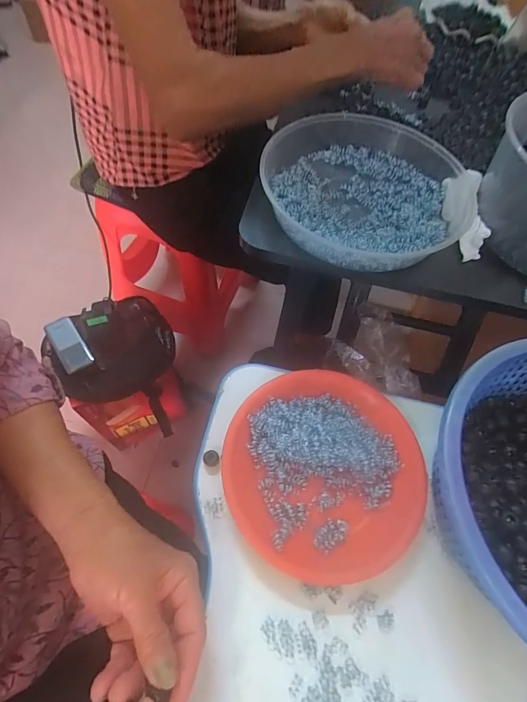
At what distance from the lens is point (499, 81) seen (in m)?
0.568

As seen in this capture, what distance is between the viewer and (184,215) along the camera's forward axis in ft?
2.180

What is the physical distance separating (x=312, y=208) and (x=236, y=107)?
141 mm

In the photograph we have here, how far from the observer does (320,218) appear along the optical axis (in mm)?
404

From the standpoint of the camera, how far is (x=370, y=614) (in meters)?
0.317

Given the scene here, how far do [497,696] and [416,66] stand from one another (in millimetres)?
702

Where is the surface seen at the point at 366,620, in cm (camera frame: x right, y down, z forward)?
(8.9, 23.3, 31.5)

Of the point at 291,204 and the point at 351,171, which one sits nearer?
the point at 291,204

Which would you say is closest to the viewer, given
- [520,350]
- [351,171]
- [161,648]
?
[161,648]

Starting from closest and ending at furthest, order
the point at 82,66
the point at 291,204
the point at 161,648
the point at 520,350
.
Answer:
the point at 161,648 → the point at 520,350 → the point at 291,204 → the point at 82,66

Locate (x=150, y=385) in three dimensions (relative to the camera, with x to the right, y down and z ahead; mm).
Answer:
(-230, 70, 742)

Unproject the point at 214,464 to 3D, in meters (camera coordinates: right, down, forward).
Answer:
(-0.049, 0.114, 0.367)

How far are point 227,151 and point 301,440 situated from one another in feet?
1.753

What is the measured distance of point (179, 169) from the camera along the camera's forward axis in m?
0.635

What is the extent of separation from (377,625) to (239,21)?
91.0 cm

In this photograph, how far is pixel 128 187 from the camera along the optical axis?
656 millimetres

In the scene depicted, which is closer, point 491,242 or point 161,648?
point 161,648

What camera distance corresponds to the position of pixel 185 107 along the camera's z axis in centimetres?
41.6

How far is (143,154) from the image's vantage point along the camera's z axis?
60.8 cm

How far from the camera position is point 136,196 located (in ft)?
2.182

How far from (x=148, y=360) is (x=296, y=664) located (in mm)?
602

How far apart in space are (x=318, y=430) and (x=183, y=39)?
445mm

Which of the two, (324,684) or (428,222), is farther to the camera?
(428,222)
